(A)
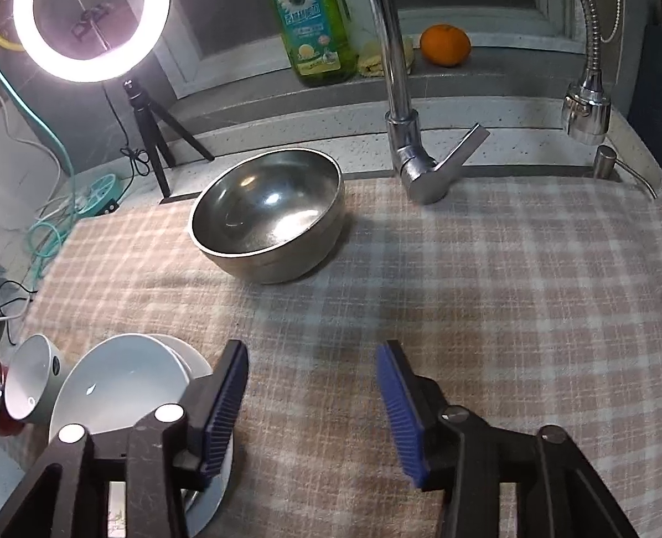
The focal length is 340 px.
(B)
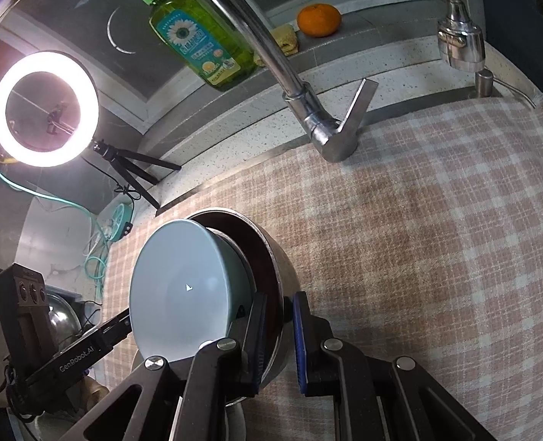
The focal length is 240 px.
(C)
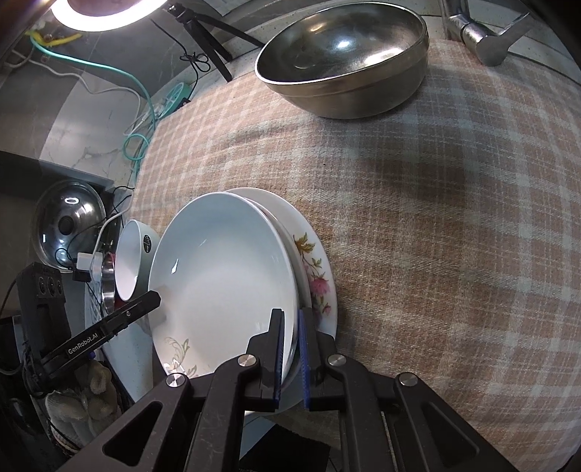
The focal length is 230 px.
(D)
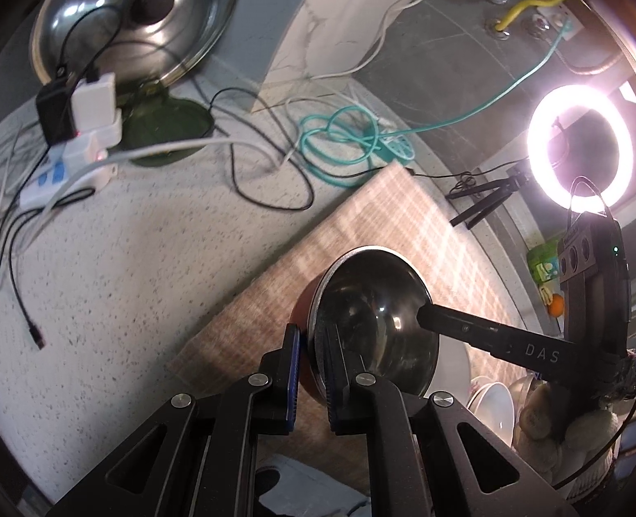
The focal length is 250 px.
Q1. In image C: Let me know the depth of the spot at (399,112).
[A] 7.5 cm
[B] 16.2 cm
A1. [B]

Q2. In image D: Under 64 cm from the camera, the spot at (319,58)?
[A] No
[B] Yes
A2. [B]

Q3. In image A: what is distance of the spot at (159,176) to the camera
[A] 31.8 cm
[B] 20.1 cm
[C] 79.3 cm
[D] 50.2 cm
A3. [D]

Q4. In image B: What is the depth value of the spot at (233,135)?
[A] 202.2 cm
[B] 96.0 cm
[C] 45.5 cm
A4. [C]

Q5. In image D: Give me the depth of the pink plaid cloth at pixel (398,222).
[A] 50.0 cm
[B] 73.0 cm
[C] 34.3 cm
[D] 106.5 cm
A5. [C]

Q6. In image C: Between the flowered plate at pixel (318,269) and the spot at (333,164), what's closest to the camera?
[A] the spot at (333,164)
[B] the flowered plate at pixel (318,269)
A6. [B]

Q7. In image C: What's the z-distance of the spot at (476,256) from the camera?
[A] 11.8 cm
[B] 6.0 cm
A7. [A]

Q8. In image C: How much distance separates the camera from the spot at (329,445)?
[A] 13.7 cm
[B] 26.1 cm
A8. [A]

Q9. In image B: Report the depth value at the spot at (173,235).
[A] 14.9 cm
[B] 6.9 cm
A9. [A]

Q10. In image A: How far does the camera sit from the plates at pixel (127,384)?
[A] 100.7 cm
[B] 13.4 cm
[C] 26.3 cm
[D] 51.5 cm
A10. [C]

